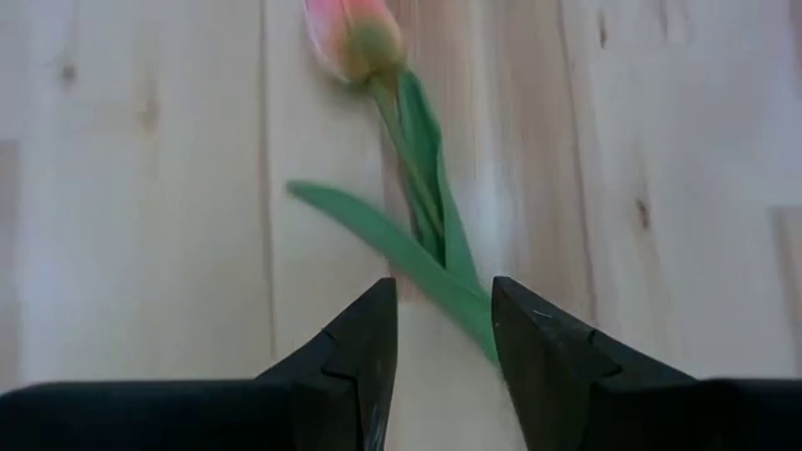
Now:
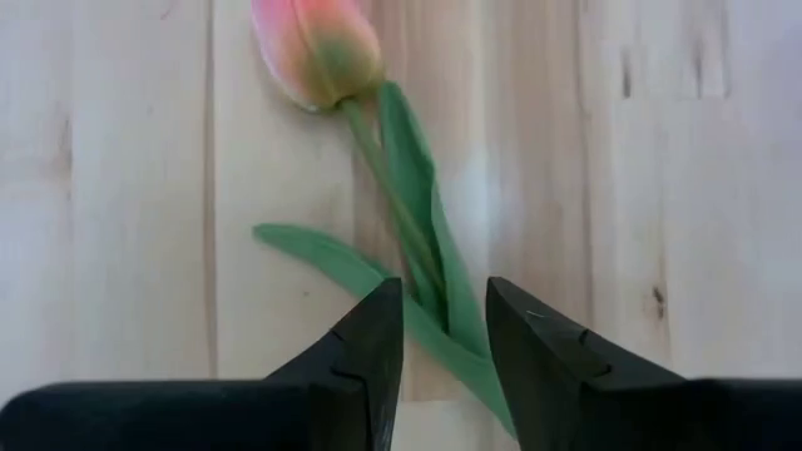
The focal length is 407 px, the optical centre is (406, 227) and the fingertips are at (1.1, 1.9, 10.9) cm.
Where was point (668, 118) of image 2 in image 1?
[640, 62]
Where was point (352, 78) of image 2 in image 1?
[380, 58]
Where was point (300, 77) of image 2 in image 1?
[339, 53]
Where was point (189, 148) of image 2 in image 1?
[248, 114]
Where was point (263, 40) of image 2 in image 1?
[312, 21]
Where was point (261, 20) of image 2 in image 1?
[312, 4]
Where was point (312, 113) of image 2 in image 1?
[346, 84]
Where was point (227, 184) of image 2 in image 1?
[278, 147]
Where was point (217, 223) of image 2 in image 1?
[267, 178]
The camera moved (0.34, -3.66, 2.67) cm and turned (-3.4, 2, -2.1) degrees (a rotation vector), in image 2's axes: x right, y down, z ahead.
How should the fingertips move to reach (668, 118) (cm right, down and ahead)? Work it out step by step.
In image 1: (640, 62)
Lens distortion: small
With the camera's turn undone = (640, 62) rotated by (3.4, -2, 2.1) degrees = (633, 45)
Shift in y = 45 - 118 = -73 px
Pixels from centre = 45 - 227 = -182 px
Depth = (focal length * move down - pixels from centre * move ahead) / shift = (407 * (-3.66) - (-182) * 2.67) / (-73) = (-1489.62 - (-485.94)) / (-73) = -1003.68 / (-73) = 13.7 cm
Right of the camera = (x - centre x) * depth / focal length = (668 - 406) * 13.7 / 407 = 8.8 cm
Down from the camera = (y - centre y) * depth / focal length = (118 - 227) * 13.7 / 407 = -3.7 cm
Offset = (right, down, depth) - fingertips = (8.8, -3.7, 13.7) - (1.1, 1.9, 10.9) = (7.7, -5.6, 2.8) cm
Would closing now pinch that exact spot? no
